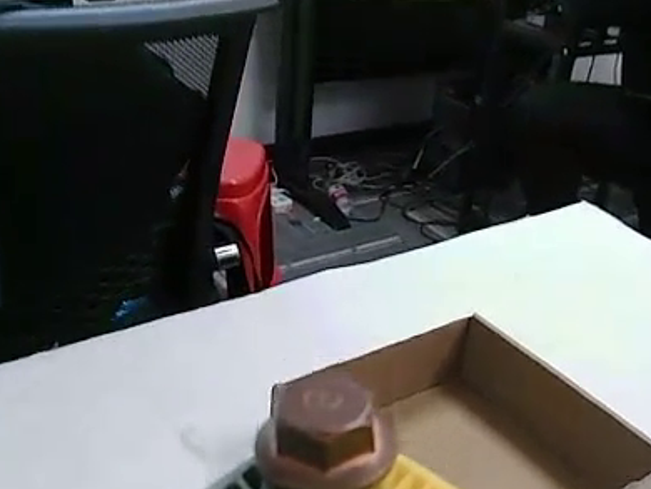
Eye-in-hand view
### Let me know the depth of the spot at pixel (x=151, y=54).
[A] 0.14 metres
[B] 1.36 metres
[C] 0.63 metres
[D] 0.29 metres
C

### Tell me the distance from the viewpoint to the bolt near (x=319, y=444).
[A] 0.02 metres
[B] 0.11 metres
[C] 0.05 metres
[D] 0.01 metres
B

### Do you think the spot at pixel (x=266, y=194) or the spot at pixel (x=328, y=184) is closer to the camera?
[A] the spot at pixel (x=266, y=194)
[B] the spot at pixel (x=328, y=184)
A

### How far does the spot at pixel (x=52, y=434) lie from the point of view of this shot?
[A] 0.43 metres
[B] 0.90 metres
A

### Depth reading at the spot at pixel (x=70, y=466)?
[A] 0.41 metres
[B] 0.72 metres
A

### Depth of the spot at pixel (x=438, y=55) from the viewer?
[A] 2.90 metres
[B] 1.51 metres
A

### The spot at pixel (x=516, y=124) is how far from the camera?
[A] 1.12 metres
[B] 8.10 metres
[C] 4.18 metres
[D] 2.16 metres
D

